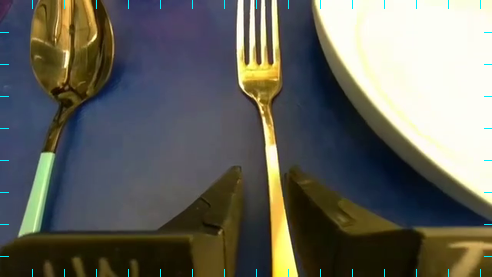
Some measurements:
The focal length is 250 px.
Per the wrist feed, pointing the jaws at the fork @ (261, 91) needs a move up.
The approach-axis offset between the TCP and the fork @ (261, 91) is 4 cm.
